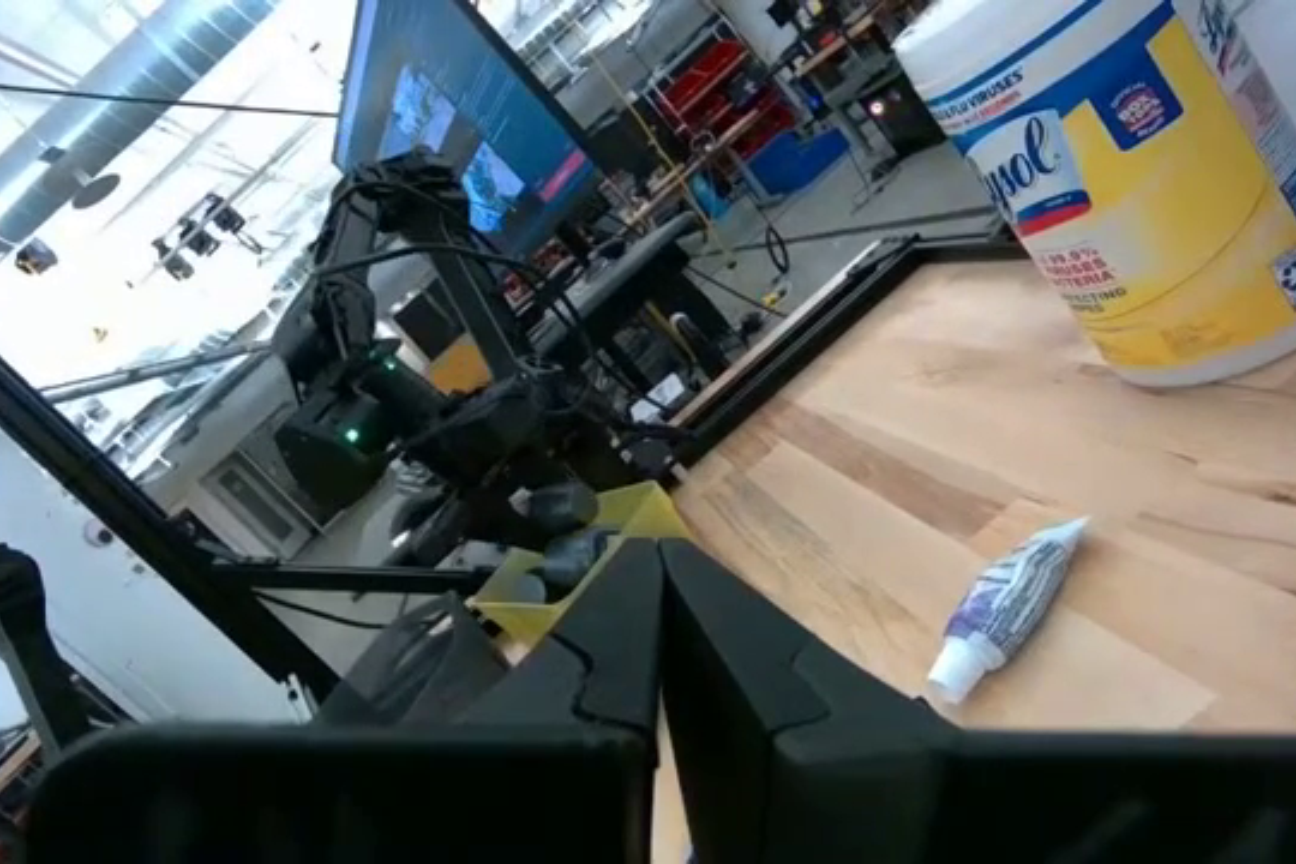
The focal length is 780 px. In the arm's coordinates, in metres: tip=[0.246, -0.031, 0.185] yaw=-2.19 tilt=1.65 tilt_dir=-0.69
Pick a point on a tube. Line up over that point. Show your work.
Tube: at (1002, 610)
Going straight down, the gripper lands: below the picture
Gap right in the picture ≈ 0.055 m
Gap up in the picture ≈ 0.192 m
Picture right, in the arm's axes = (cos(yaw), sin(yaw)) = (cos(-2.19), sin(-2.19)) = (-0.580, -0.814)
Picture up, in the arm's axes = (-sin(yaw), cos(yaw)) = (0.814, -0.580)
Move = gap right × picture right + gap up × picture up = 0.055 × (-0.580, -0.814) + 0.192 × (0.814, -0.580) = (0.124, -0.156) m
New position = tip + move = (0.246, -0.031) + (0.124, -0.156) = (0.370, -0.187) m
Distance to move = √(0.124² + (-0.156)²) = 0.199 m
Lined up already (within 0.02 m)? 0.199 ≥ 0.02, so no
